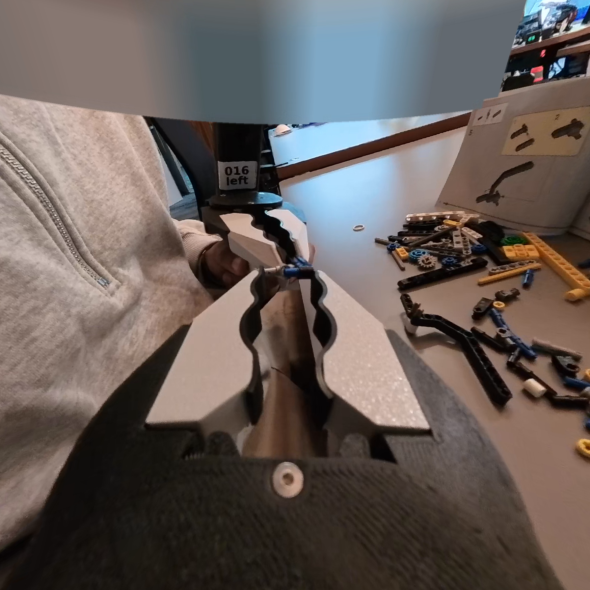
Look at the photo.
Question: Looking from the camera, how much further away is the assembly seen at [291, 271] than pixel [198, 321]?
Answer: 6.0 cm

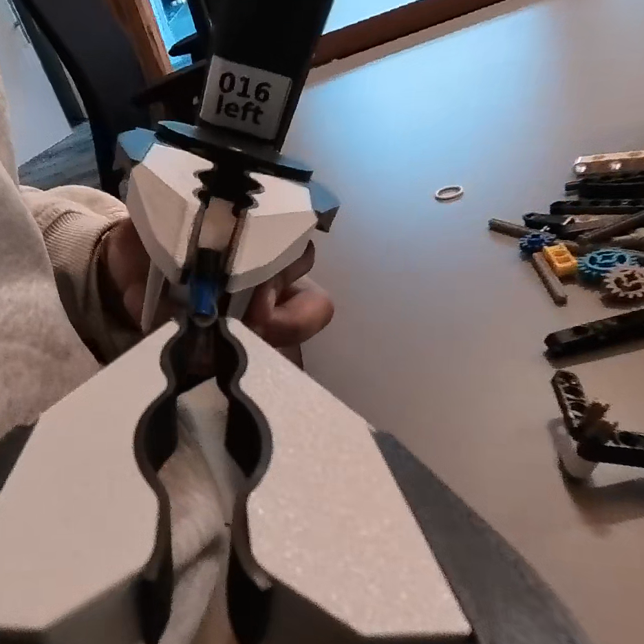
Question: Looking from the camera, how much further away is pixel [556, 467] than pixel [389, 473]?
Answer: 11.4 cm

